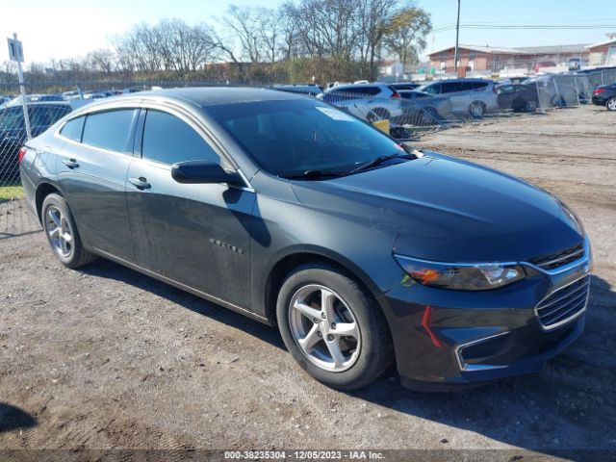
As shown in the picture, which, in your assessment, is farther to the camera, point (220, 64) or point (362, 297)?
point (220, 64)

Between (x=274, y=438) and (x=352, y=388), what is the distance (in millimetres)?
544

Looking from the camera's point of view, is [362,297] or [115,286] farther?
[115,286]

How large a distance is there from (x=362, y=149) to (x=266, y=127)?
76 cm

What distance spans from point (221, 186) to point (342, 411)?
1.61m

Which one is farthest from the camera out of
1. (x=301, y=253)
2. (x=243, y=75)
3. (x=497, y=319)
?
(x=243, y=75)

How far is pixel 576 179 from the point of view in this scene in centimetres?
891

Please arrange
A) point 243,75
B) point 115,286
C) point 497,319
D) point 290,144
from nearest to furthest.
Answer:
point 497,319 → point 290,144 → point 115,286 → point 243,75

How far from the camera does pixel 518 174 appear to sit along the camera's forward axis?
9.50m

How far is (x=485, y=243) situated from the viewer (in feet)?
8.82

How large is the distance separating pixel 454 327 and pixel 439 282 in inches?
9.3

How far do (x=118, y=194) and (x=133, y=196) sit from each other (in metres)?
0.22

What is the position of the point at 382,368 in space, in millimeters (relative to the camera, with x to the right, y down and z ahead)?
(417, 767, 2906)

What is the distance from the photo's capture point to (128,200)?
4098mm

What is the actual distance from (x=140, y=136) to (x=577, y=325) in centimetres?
339

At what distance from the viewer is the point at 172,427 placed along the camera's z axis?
113 inches

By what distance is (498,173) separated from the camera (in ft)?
12.6

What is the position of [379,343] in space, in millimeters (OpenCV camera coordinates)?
(389, 608, 2818)

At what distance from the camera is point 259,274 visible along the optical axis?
3293mm

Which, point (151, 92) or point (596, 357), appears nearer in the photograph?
point (596, 357)

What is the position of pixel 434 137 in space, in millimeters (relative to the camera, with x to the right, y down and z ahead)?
(3923, -2909, 16109)

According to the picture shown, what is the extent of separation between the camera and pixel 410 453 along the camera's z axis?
260 centimetres

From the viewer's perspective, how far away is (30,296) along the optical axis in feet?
15.4
